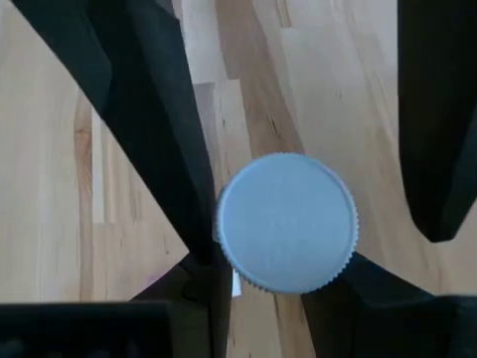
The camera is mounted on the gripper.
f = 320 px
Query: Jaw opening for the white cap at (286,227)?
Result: 2.6 centimeters
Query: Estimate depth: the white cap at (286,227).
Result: 5.9 centimeters
